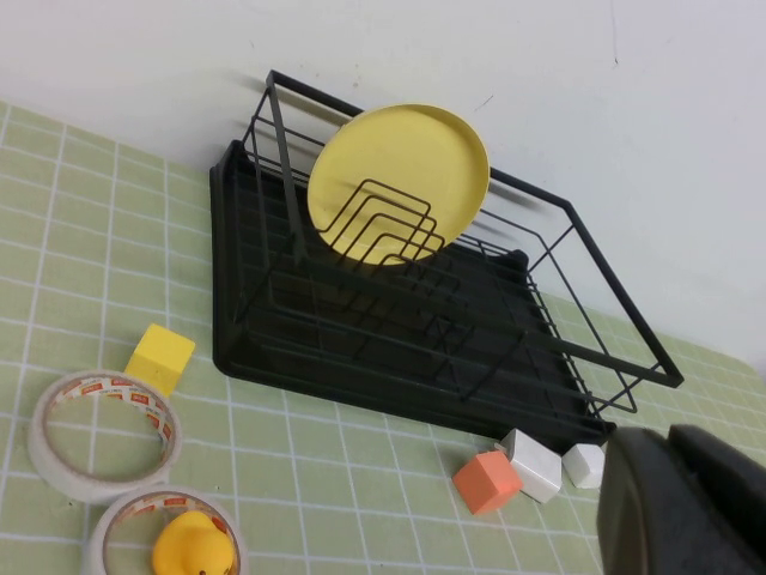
1. Comparing the plate near (400, 180) with the orange block near (487, 479), which is smaller in real life?
The orange block
2. To get to the white block near (535, 464) in this view, which way must the plate near (400, 180) slide, left or right?
Right
3. Image-space vertical direction of the rack near (443, 338) relative to the orange block near (487, 479): up or down?
Up
4. The white block near (535, 464) won't move. To reach it, does the rack near (443, 338) go up or down in the image?
Down
5. On screen, must the plate near (400, 180) move down or up to reach the rack near (443, 338)?
Down
